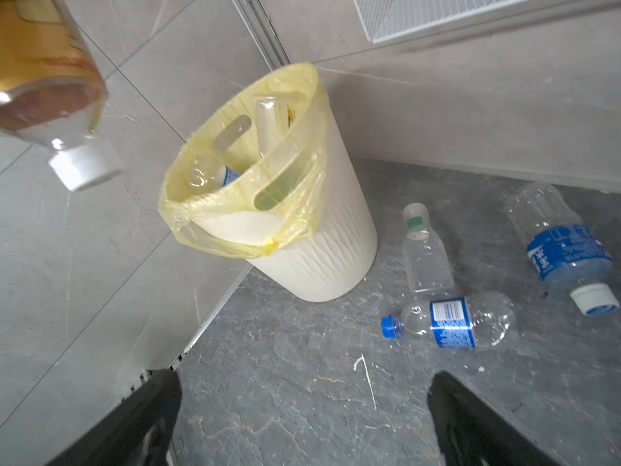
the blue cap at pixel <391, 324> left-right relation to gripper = right
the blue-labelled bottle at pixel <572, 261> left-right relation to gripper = right
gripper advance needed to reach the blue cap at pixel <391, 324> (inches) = 8.4
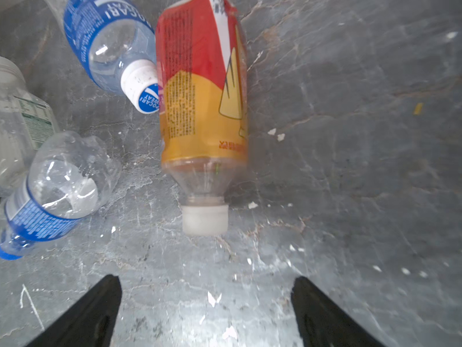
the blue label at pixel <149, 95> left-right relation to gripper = left
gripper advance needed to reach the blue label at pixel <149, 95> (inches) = 3.7
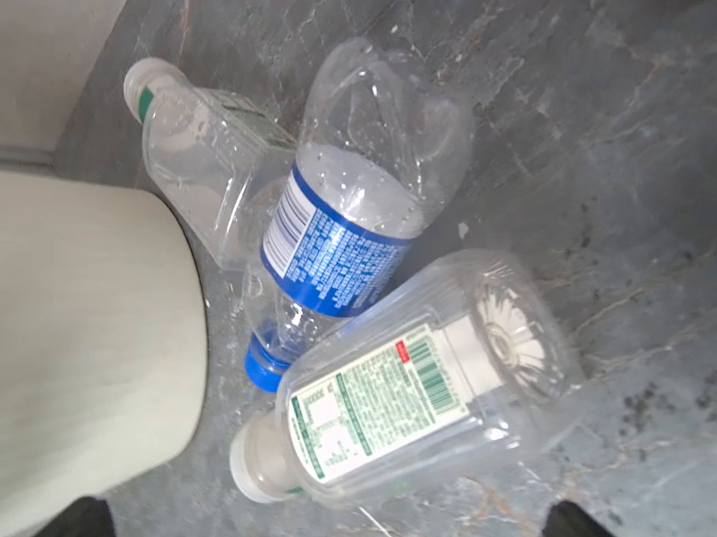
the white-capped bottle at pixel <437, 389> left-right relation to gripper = right
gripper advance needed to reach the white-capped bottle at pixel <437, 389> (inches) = 1.5
